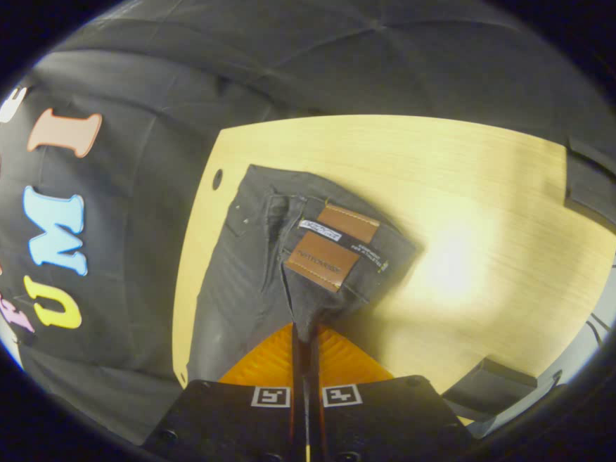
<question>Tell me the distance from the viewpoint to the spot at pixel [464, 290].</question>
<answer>14.1 cm or so.</answer>
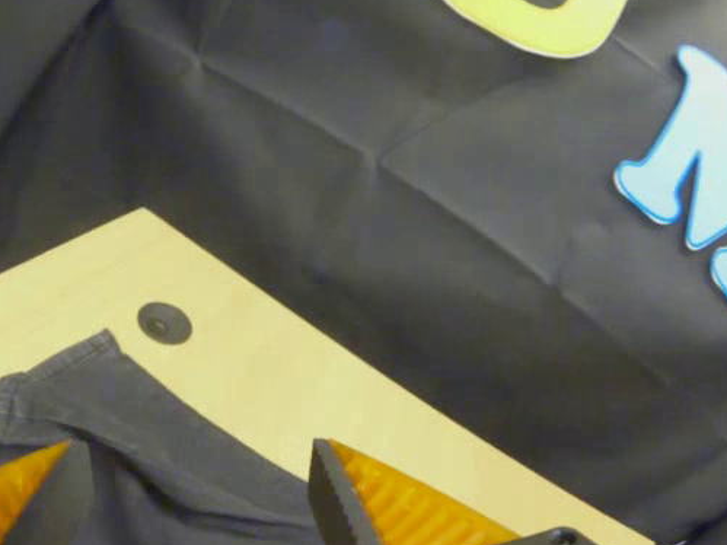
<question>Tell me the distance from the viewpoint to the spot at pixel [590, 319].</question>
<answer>63.3 cm or so.</answer>
